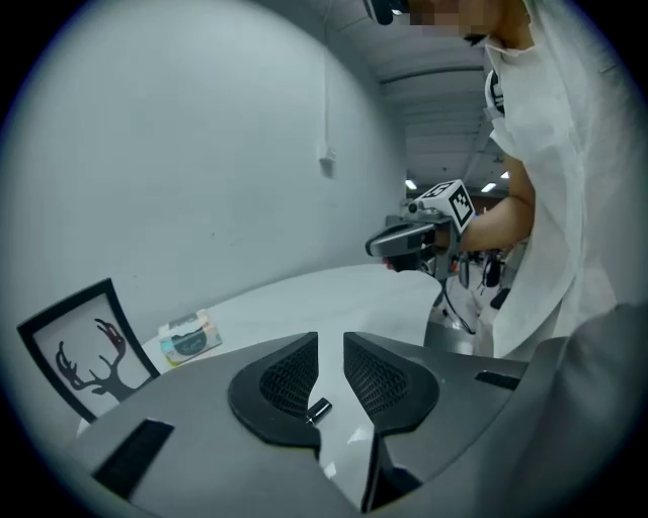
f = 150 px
Question: Distance between the surface at [221, 347] and the surface at [423, 304] please
Answer: 21.9 inches

Question: Work out how far the surface at [336, 244] is from the camera's viewpoint.
Answer: 34.9 inches

Question: Report the depth difference of the surface at [301, 154] with respect to the surface at [251, 343].
Answer: 12.3 inches

Question: Which object has the greater depth, the surface at [198, 182] or the surface at [221, 347]?
Answer: The surface at [198, 182]

